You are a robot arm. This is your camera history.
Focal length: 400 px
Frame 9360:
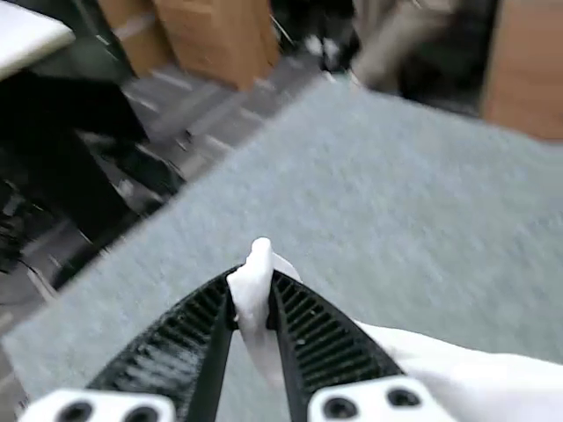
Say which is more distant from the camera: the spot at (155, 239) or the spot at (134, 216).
The spot at (134, 216)
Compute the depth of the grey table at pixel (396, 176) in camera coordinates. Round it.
0.49 m
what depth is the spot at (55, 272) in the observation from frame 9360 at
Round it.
1.48 m
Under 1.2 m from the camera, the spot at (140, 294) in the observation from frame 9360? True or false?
True
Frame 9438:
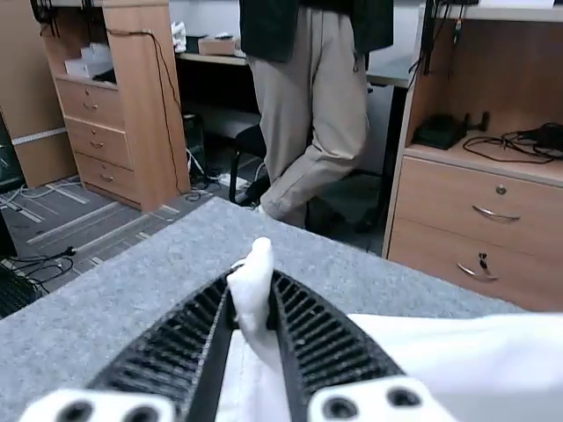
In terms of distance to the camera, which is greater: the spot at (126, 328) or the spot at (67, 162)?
The spot at (67, 162)
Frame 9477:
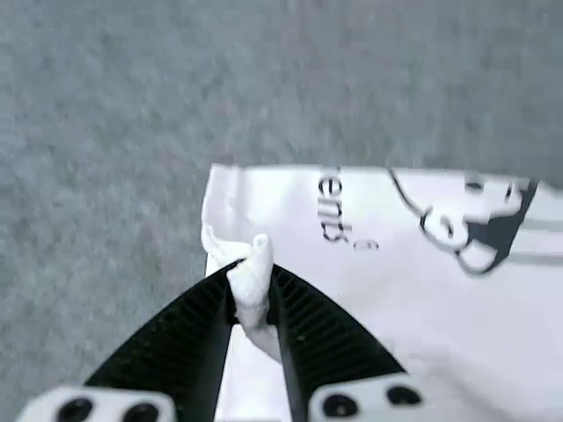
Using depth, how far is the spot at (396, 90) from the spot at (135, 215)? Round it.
0.18 m
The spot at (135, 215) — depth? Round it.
0.25 m
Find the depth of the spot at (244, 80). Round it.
0.26 m
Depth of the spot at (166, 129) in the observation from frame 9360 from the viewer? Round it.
1.96 m
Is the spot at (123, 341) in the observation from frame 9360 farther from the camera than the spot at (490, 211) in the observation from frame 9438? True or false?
False
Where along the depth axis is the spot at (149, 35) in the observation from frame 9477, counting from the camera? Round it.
0.27 m
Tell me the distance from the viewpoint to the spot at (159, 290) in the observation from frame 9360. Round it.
0.49 m
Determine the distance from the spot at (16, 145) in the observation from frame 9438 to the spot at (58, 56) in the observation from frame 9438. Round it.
0.51 m
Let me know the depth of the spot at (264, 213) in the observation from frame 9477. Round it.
0.23 m
